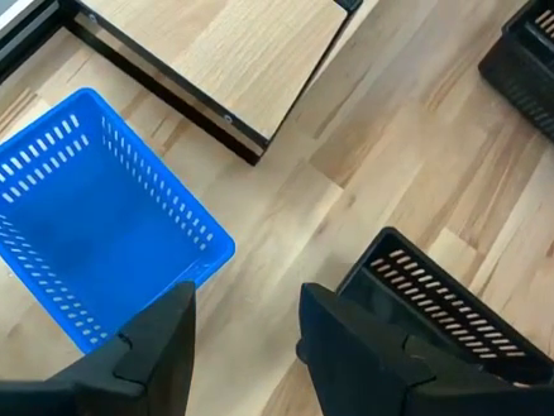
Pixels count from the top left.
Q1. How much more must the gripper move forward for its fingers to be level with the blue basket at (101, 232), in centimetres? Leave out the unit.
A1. 19.9

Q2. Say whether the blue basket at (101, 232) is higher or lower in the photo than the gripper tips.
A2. higher

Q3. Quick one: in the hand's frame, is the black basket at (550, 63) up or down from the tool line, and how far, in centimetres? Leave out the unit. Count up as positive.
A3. +7.2

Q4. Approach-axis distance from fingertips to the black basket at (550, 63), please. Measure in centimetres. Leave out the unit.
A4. 27.6

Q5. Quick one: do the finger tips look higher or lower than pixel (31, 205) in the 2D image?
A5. lower

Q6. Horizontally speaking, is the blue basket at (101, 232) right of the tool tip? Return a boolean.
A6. false

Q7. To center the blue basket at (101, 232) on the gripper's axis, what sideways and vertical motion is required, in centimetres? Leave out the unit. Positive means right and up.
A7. [-10.0, -5.2]

